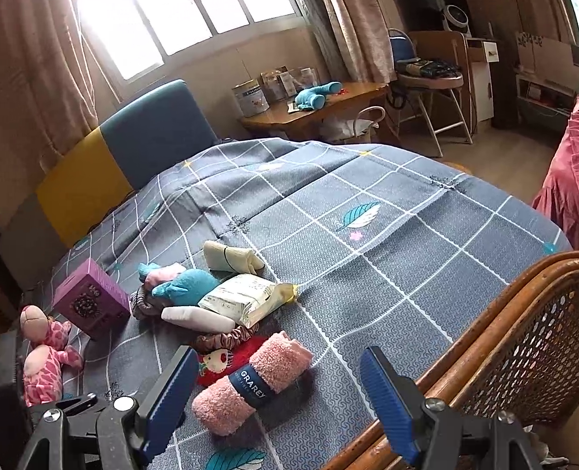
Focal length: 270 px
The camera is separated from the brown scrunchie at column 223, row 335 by 27.4 centimetres.
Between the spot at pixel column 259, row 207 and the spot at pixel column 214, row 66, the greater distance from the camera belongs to the spot at pixel column 214, row 66.
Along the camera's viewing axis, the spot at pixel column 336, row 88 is 88.3 centimetres out.
